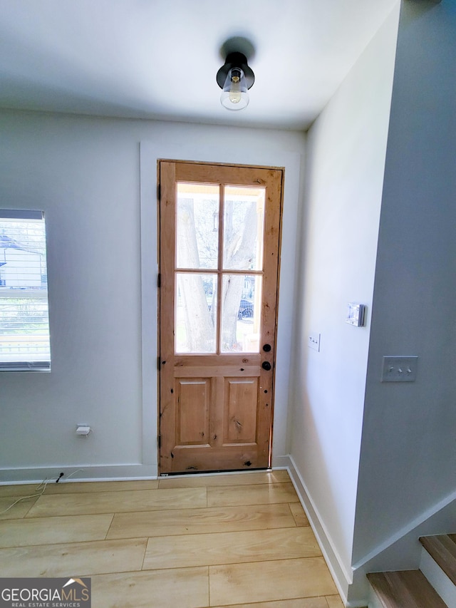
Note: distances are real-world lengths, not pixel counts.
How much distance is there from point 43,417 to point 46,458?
0.30 metres

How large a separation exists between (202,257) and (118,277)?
592mm

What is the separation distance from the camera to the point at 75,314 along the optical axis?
1.61 metres

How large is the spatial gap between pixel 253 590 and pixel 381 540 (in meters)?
0.63

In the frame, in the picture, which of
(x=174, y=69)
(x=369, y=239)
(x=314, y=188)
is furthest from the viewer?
(x=314, y=188)

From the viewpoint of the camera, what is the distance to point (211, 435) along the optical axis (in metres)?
1.75

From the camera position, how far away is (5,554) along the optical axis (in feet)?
3.92

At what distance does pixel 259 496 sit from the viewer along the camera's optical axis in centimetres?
157

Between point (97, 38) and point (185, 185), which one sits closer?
point (97, 38)

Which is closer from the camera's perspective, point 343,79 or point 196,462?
point 343,79

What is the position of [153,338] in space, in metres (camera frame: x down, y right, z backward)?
(0.24, -0.52, -1.64)

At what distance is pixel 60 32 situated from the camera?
1024 millimetres

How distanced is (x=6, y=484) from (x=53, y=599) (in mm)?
962

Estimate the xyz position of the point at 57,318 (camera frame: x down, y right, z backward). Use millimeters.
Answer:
(97, -1159, -1599)

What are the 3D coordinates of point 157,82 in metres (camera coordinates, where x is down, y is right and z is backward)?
(-1.19, -0.38, -1.26)

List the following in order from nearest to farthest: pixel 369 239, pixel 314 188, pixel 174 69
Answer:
pixel 369 239 < pixel 174 69 < pixel 314 188

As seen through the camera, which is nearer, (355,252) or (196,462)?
(355,252)

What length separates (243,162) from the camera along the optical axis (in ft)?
5.26

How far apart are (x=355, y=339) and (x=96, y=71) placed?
1.86 meters

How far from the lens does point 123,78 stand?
1.24m

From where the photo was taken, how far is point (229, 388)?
1.73m

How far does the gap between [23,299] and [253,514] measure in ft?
6.62

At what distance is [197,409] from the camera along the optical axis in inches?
68.0
